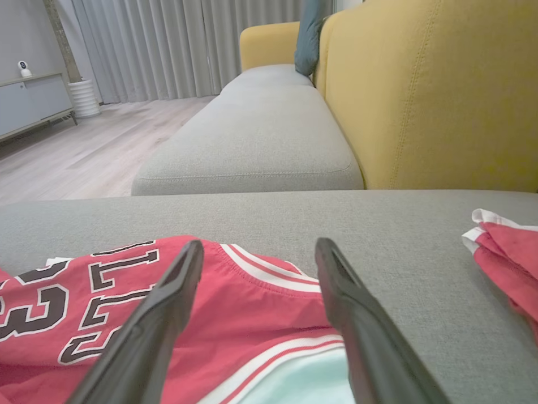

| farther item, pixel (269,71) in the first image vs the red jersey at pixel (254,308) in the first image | Pixel (269,71) in the first image |
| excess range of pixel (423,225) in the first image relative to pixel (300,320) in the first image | 13.5 centimetres |
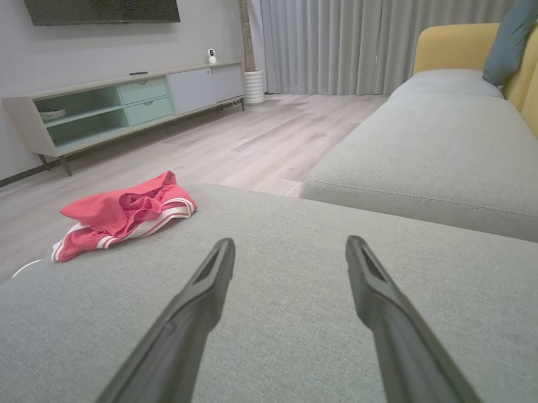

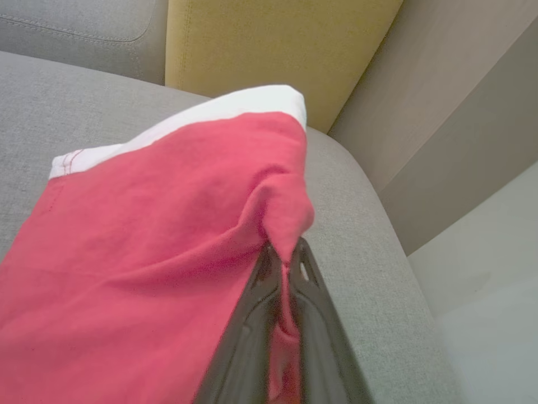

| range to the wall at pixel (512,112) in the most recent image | 33.2 centimetres |
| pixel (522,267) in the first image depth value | 21.0 centimetres |
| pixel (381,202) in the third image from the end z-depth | 41.4 centimetres |
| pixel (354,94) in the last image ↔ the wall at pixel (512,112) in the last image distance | 24.3 centimetres |
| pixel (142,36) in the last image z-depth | 49.3 centimetres |
